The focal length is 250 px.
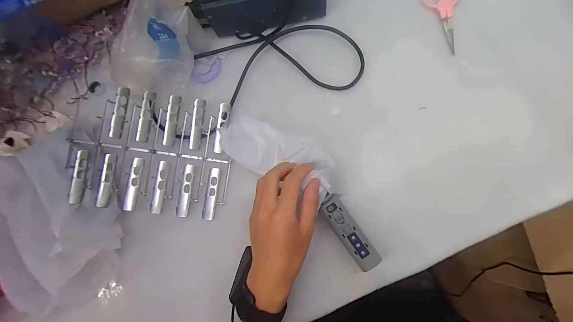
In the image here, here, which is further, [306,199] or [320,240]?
[320,240]

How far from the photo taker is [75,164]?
0.372m

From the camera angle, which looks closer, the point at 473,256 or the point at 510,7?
the point at 510,7

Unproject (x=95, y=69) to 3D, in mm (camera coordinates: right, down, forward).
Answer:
(-336, -161, 445)

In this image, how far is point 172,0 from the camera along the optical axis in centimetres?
38.2

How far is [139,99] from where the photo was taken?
38.7 centimetres

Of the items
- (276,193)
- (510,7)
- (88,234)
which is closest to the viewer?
(276,193)

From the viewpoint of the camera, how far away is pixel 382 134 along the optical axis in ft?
1.199

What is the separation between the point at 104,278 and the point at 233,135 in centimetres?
27.5

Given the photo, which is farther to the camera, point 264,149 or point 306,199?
point 264,149

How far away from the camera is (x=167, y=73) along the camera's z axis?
0.373m

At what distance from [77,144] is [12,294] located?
203 millimetres

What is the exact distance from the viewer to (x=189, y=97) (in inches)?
15.22

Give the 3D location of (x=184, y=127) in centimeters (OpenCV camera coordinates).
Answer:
(-15.6, -5.0, 38.6)

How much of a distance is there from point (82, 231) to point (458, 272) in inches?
31.00

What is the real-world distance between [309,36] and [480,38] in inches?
9.54

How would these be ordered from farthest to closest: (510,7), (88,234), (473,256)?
(473,256) > (510,7) > (88,234)

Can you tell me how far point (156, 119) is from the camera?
0.388m

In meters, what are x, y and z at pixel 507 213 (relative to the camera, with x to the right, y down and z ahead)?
(0.287, 0.068, 0.329)

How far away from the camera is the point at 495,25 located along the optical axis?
14.07 inches

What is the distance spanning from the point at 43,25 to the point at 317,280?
661mm

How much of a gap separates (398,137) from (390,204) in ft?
0.313

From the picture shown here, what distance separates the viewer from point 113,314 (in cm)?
39.8
